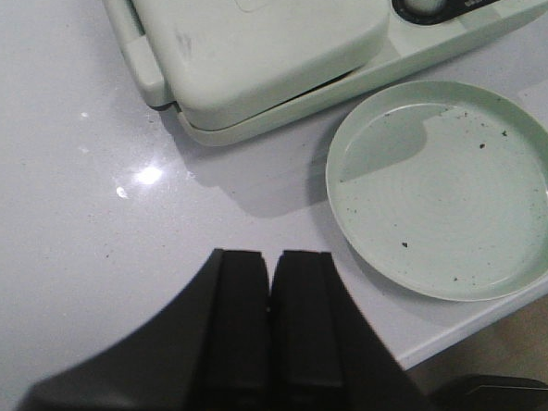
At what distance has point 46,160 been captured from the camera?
0.397 m

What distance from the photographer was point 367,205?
0.364 m

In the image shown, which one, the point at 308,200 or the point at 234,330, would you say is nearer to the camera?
the point at 234,330

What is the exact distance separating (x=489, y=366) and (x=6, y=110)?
3.607 ft

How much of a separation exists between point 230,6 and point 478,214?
245 mm

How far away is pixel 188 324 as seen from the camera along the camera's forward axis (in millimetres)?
82

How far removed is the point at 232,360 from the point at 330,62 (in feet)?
0.891

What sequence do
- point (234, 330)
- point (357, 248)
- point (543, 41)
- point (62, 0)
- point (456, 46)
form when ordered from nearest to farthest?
point (234, 330) < point (357, 248) < point (456, 46) < point (543, 41) < point (62, 0)

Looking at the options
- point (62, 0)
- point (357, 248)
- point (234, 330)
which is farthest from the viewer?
point (62, 0)

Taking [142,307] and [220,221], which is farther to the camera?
[220,221]

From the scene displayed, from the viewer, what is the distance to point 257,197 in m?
0.377

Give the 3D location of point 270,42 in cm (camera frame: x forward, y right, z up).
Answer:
(31.0, -0.2, 11.3)

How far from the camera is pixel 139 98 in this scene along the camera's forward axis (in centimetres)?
41.8

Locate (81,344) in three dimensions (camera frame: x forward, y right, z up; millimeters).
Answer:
(339, -140, -101)

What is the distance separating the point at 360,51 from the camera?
0.319 meters

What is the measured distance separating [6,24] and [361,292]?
439 mm

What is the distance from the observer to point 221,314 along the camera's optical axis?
9.0cm

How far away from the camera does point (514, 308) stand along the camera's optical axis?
0.340 metres

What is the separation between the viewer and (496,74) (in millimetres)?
409

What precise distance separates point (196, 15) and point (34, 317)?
0.254 meters

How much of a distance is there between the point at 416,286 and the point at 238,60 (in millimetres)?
205

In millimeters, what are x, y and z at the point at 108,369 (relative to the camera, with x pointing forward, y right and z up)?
(69, -24, -24)
